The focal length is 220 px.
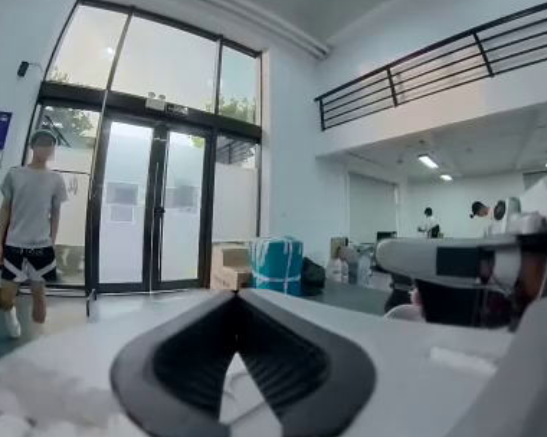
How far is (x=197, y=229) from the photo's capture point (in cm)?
294.5

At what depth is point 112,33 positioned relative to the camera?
6.079 ft

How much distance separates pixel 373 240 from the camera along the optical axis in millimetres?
5159

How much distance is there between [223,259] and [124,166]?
1.75 meters

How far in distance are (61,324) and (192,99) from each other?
3.20 metres

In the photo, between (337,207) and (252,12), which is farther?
(337,207)

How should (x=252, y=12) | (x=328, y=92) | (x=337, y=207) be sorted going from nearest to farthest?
(x=252, y=12) → (x=328, y=92) → (x=337, y=207)

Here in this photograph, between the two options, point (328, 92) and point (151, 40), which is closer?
point (151, 40)

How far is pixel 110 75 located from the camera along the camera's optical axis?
1937 millimetres

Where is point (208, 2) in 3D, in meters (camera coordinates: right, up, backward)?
(-0.870, 3.347, -2.253)

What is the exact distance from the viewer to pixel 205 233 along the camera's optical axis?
2976 millimetres

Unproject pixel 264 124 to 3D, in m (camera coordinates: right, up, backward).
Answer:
(-0.119, 1.546, -3.363)

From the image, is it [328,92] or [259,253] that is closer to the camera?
[259,253]

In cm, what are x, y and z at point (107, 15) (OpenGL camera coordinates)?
(-235.4, 298.4, -172.9)

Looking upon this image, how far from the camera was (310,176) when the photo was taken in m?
3.81

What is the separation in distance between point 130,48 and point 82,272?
10.375 ft

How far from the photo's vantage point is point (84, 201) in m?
1.94

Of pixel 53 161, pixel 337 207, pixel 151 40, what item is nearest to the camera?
pixel 53 161

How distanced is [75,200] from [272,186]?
8.905ft

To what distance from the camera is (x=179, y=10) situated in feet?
7.27

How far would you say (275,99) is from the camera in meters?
3.32

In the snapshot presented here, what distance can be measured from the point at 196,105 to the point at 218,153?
0.80m

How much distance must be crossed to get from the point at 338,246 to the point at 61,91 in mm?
5119
